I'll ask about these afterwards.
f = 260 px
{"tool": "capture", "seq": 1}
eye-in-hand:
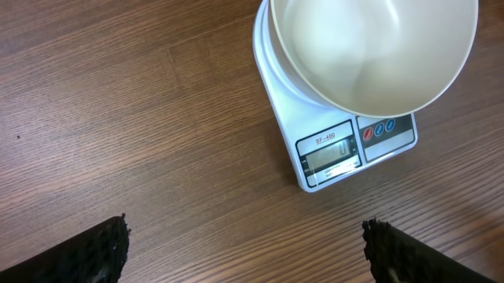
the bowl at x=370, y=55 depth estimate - 253 millimetres
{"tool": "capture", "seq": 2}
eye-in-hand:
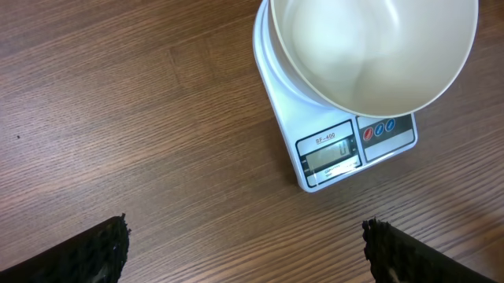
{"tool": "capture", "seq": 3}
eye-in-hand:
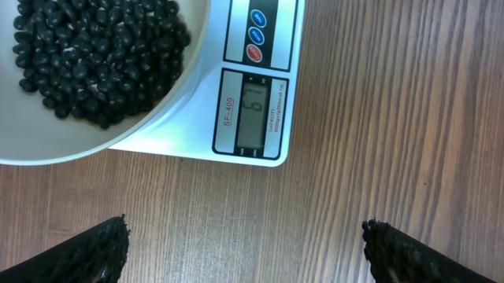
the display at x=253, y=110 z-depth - 205 millimetres
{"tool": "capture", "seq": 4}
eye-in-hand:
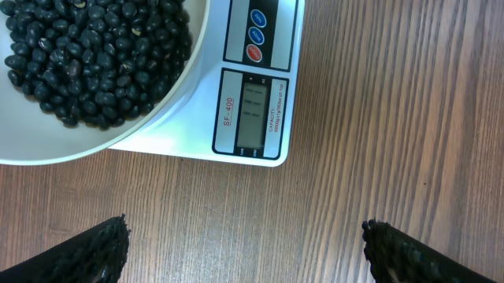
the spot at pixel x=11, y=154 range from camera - 119 millimetres
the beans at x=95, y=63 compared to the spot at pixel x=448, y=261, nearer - The spot at pixel x=448, y=261
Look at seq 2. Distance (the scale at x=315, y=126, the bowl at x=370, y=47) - 95 millimetres
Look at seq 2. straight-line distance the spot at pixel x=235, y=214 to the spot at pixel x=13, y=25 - 275 millimetres
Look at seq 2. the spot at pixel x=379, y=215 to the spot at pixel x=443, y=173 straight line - 104 millimetres
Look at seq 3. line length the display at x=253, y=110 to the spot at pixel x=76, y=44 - 128 millimetres
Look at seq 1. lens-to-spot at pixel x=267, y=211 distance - 284 millimetres
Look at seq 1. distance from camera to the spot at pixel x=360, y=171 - 302 millimetres
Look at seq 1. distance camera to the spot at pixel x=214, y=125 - 268 millimetres
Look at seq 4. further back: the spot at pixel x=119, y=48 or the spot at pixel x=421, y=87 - The spot at pixel x=421, y=87
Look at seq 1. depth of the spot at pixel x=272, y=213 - 285 millimetres
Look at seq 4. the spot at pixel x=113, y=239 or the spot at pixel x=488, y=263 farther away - The spot at pixel x=488, y=263
